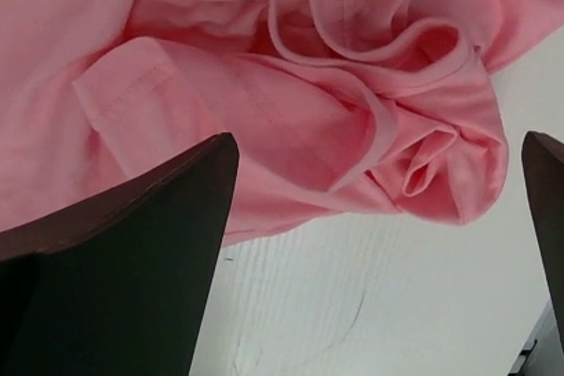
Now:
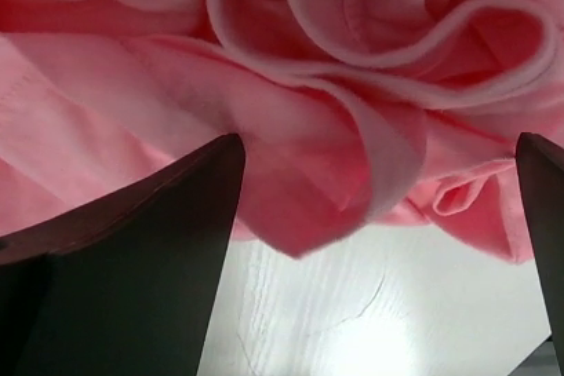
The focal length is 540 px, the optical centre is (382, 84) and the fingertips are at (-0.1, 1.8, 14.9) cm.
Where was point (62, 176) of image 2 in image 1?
[140, 162]
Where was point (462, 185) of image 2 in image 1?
[422, 166]
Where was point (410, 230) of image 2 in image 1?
[385, 223]
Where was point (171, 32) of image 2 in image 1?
[235, 50]
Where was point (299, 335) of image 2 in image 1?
[289, 366]
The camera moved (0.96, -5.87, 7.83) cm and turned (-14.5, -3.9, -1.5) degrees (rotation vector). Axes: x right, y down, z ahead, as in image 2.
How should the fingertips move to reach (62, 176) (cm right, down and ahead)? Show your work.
Match in image 1: (140, 162)
Lens distortion: small
Without the rotation = (140, 162) rotated by (14.5, 3.9, 1.5) degrees = (184, 19)
Disparity in y = 19 − 176 = -157 px
Pixels from centre = 19 − 84 = -65 px
Depth = (focal length × move down − pixels from centre × move ahead) / disparity = (540 × (-5.87) − (-65) × 7.83) / (-157) = (-3169.8 − (-508.95)) / (-157) = -2660.85 / (-157) = 16.9 cm
Right of the camera = (x − centre x) × depth / focal length = (62 − 382) × 16.9 / 540 = -10.0 cm
Down from the camera = (y − centre y) × depth / focal length = (176 − 84) × 16.9 / 540 = 2.9 cm
From the fingertips = (right, down, depth) − fingertips = (-10.0, 2.9, 16.9) − (-0.1, 1.8, 14.9) = (-9.9, 1.1, 2.0) cm
Would closing now pinch that exact spot? no
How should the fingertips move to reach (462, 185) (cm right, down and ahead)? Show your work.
Match in image 1: (422, 166)
Lens distortion: small
Without the rotation = (422, 166) rotated by (14.5, 3.9, 1.5) degrees = (459, 30)
Disparity in y = 30 − 185 = -155 px
Pixels from centre = 30 − 84 = -54 px
Depth = (focal length × move down − pixels from centre × move ahead) / disparity = (540 × (-5.87) − (-54) × 7.83) / (-155) = (-3169.8 − (-422.82)) / (-155) = -2746.98 / (-155) = 17.7 cm
Right of the camera = (x − centre x) × depth / focal length = (462 − 382) × 17.7 / 540 = 2.6 cm
Down from the camera = (y − centre y) × depth / focal length = (185 − 84) × 17.7 / 540 = 3.3 cm
From the fingertips = (right, down, depth) − fingertips = (2.6, 3.3, 17.7) − (-0.1, 1.8, 14.9) = (2.7, 1.5, 2.8) cm
Would closing now pinch that exact spot? no
